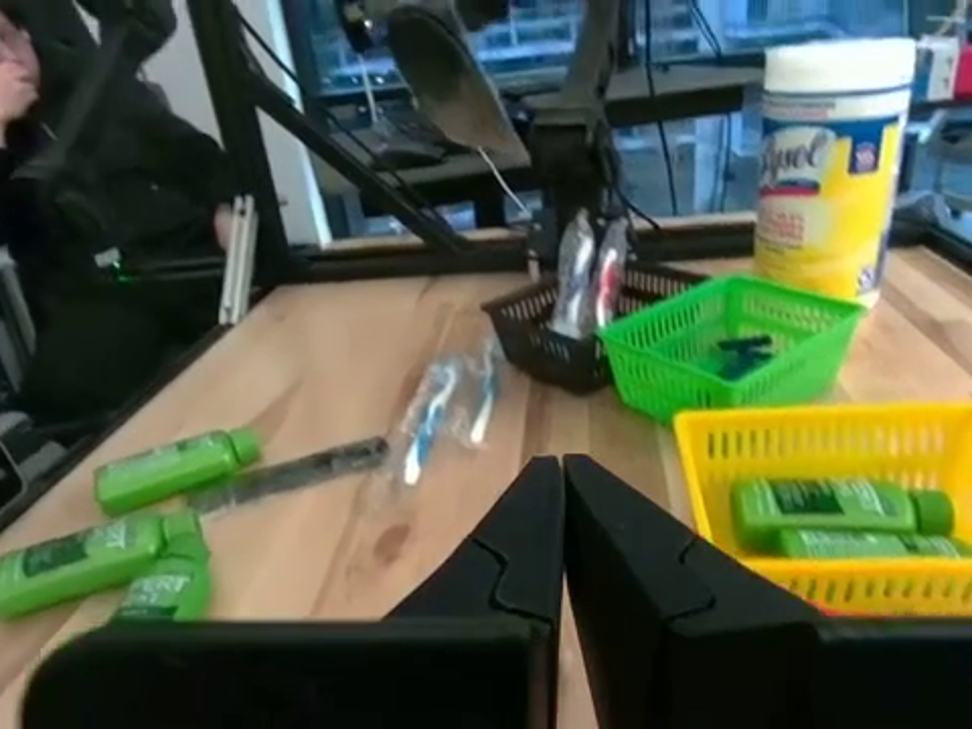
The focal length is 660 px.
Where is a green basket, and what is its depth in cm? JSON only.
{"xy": [806, 351], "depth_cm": 41.3}
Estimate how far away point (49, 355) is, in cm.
125.4
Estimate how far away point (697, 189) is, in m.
3.211
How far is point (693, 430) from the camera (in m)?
0.343
